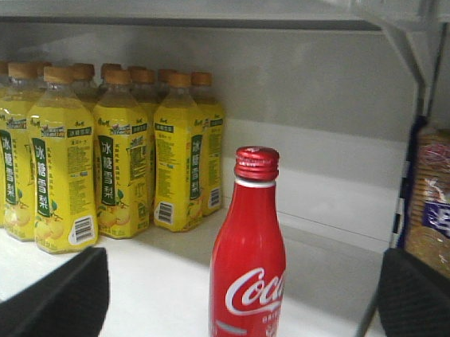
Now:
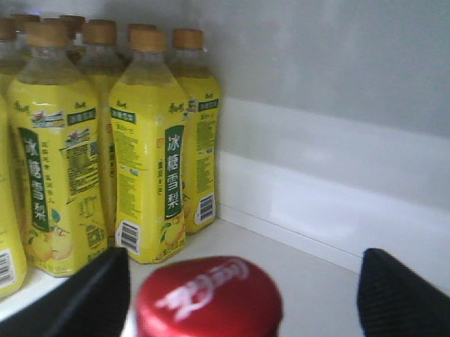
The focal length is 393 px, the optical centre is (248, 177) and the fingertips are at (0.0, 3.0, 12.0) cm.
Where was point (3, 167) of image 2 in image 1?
[91, 160]
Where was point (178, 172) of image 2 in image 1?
[198, 167]
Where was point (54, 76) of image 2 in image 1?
[123, 103]
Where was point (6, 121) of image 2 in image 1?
[94, 131]
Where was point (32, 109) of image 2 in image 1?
[111, 123]
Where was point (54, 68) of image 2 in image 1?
[122, 97]
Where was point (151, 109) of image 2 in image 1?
[183, 123]
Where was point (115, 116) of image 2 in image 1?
[158, 129]
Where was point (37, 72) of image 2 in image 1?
[112, 100]
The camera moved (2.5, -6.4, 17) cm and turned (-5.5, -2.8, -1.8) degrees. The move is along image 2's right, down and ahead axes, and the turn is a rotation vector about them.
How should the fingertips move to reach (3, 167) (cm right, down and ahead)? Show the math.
Match in image 1: (91, 160)
Lens distortion: small
With the camera's turn undone = (91, 160) rotated by (5.5, 2.8, 1.8) degrees = (113, 118)
Parallax in x = 113 - 3 = 110 px
Pixels from centre = 113 - 248 = -135 px
Depth = (focal length * move right - pixels from centre * move ahead) / parallax = (393 * 2.5 - (-135) * 17) / 110 = (982.5 - (-2295)) / 110 = 3277.5 / 110 = 29.8 cm
Right of the camera ≈ -18.4 cm
Down from the camera ≈ -0.8 cm
Offset = (right, down, depth) - fingertips = (-18.4, -0.8, 29.8) - (0.0, 3.0, 12.0) = (-18.4, -3.8, 17.8) cm
If I closed now, would that point be between the fingertips? no
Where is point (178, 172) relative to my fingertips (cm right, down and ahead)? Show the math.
Match in image 1: (198, 167)
Lens distortion: small
With the camera's turn undone = (198, 167) rotated by (5.5, 2.8, 1.8) degrees = (218, 128)
Parallax in y = 128 - 172 = -44 px
Pixels from centre = 128 - 177 = -49 px
Depth = (focal length * move down - pixels from centre * move ahead) / parallax = (393 * (-6.4) - (-49) * 17) / (-44) = (-2515.2 - (-833)) / (-44) = -1682.2 / (-44) = 38.2 cm
Right of the camera = (x - centre x) * depth / focal length = (178 - 248) * 38.2 / 393 = -6.8 cm
Down from the camera = (y - centre y) * depth / focal length = (172 - 177) * 38.2 / 393 = -0.5 cm
Offset = (right, down, depth) - fingertips = (-6.8, -0.5, 38.2) - (0.0, 3.0, 12.0) = (-6.8, -3.5, 26.2) cm
If I closed now, would that point be between the fingertips? no
